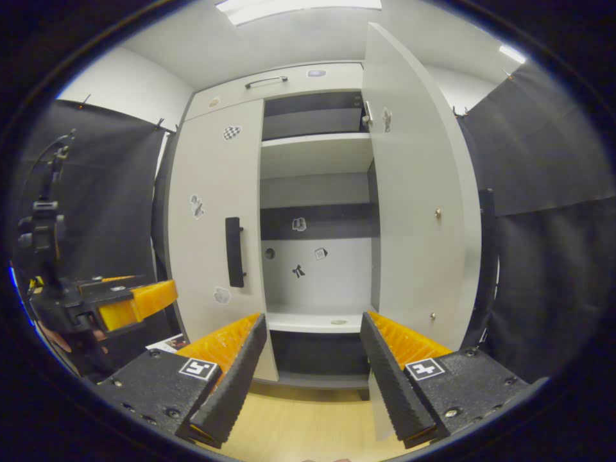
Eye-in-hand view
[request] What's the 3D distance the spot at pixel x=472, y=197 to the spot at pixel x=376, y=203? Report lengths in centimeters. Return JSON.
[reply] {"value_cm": 42.4}
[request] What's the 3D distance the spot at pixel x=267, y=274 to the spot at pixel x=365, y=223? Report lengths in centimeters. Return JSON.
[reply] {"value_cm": 37.8}
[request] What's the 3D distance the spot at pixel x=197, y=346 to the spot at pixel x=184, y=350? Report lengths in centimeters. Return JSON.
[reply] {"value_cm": 0.9}
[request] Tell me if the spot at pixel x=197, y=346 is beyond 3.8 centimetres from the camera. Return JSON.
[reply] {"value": true}
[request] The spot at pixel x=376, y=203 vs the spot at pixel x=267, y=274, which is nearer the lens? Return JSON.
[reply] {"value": "spot at pixel x=376, y=203"}
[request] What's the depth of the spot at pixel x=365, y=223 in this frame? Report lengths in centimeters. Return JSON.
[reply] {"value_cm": 61.4}
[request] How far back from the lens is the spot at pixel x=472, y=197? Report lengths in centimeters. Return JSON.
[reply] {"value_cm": 10.1}
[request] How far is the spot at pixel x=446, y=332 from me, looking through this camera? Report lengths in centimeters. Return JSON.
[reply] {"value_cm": 10.8}
